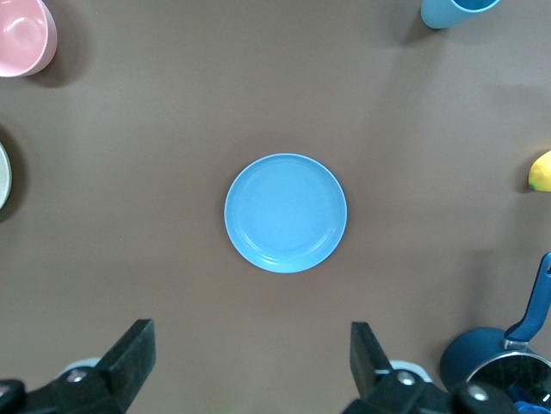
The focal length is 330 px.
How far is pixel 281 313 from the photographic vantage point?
0.60m

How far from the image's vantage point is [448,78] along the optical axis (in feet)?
1.69

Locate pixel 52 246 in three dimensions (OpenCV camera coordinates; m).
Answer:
(-0.394, 0.066, 0.579)

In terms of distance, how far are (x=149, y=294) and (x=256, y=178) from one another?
0.29 metres

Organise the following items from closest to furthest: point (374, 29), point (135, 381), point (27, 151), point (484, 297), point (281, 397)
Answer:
point (135, 381) < point (374, 29) < point (27, 151) < point (484, 297) < point (281, 397)

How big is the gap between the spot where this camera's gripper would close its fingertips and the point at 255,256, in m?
0.40

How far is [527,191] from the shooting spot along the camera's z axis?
549 millimetres

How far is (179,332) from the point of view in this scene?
23.93 inches

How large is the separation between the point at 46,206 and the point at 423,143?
0.64m

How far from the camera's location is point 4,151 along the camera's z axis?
20.95 inches

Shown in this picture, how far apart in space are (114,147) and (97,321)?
320 mm

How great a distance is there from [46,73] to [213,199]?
1.083 feet

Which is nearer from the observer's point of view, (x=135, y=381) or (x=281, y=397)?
(x=135, y=381)

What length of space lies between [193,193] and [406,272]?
391 mm

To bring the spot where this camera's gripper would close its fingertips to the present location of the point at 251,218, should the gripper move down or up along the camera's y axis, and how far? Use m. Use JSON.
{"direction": "up", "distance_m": 0.043}

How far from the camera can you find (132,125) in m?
0.54

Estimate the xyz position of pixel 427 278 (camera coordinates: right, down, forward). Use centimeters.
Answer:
(26.2, 12.2, 58.1)

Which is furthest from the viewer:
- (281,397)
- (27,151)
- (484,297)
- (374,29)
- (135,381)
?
(281,397)

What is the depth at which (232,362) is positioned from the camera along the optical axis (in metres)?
0.62

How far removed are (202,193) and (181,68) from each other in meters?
0.20

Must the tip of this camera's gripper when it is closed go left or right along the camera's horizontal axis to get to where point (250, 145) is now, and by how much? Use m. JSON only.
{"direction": "left", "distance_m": 0.032}

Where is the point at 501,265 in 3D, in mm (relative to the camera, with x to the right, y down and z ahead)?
(389, 99, 574)

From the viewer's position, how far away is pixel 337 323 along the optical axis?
600mm

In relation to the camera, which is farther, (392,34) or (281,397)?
(281,397)

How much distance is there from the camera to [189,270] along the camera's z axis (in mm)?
584

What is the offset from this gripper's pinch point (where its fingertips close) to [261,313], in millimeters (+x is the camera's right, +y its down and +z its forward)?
(-19, 129, 434)

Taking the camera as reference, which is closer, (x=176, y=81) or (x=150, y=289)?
(x=176, y=81)
